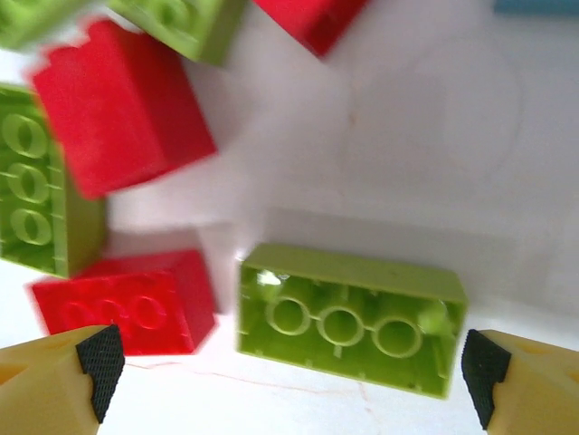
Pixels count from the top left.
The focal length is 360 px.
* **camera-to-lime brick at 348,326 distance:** 10.9cm
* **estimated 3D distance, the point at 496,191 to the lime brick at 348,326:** 5.9cm
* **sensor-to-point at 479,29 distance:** 9.4cm
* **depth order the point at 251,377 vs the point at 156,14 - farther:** the point at 251,377
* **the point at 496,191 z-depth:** 10.3cm
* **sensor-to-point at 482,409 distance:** 8.6cm
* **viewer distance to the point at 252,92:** 11.4cm
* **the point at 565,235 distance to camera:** 10.1cm
